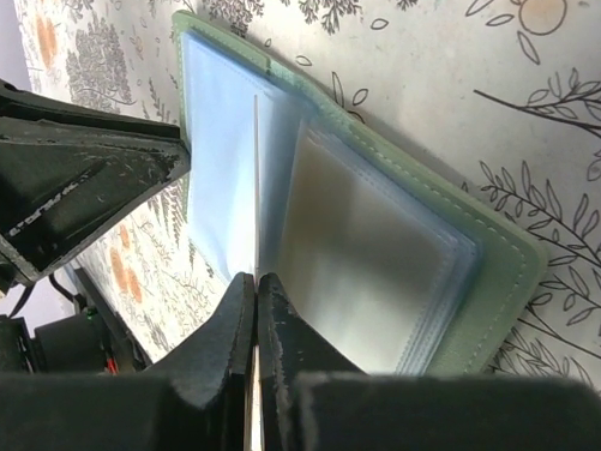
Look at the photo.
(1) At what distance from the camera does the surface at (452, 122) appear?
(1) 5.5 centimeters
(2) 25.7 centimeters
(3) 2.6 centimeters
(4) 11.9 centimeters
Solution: 4
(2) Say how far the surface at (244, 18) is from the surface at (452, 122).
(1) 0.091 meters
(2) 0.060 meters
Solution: 1
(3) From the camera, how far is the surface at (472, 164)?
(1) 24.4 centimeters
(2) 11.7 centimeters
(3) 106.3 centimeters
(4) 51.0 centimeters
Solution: 2
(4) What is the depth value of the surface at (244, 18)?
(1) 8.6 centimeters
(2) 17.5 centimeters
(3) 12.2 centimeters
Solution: 2
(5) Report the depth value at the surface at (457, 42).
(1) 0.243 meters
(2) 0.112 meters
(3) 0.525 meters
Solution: 2
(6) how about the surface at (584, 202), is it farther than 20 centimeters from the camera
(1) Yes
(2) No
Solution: 2
